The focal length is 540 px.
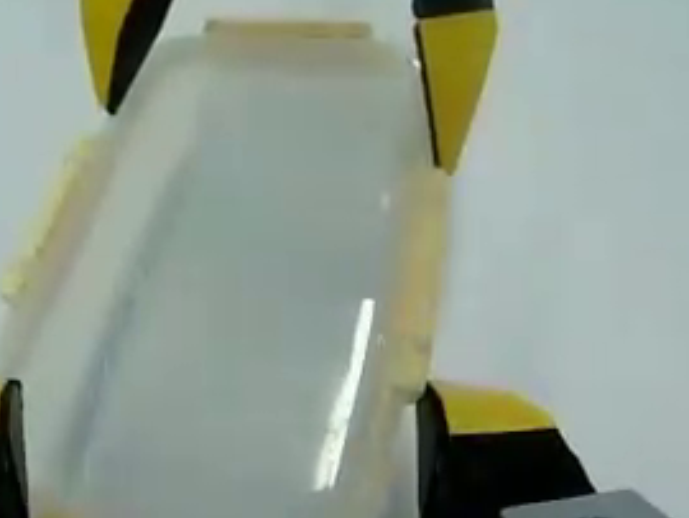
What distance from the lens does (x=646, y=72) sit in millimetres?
256

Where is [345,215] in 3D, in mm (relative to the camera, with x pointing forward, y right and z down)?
(223, 1, -18)

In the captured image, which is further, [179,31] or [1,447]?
[179,31]

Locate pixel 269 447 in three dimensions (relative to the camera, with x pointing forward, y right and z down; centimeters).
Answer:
(17.7, -2.2, 6.5)

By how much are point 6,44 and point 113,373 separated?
0.851ft

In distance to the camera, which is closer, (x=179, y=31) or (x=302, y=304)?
(x=302, y=304)

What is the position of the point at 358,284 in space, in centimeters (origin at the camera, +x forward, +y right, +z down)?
(20.8, 0.6, 1.0)

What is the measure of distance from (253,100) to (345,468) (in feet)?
0.574

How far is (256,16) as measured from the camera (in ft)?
0.942

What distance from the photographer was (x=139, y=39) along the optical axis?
14.8cm

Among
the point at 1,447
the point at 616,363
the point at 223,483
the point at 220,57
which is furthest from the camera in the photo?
the point at 220,57

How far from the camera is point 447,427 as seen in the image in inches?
3.91

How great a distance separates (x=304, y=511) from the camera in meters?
0.167

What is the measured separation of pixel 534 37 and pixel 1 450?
29.8 centimetres

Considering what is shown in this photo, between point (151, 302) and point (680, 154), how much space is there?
25.4cm

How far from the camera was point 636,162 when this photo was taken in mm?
231

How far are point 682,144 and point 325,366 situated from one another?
0.670 feet

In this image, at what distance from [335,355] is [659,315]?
13.4 centimetres

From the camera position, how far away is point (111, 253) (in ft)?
0.706

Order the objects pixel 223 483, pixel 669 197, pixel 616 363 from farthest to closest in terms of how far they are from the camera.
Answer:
pixel 669 197 → pixel 616 363 → pixel 223 483

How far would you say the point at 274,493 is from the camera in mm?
169

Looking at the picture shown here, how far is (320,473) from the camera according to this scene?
17.4 cm

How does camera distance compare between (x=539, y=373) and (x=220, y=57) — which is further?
(x=220, y=57)
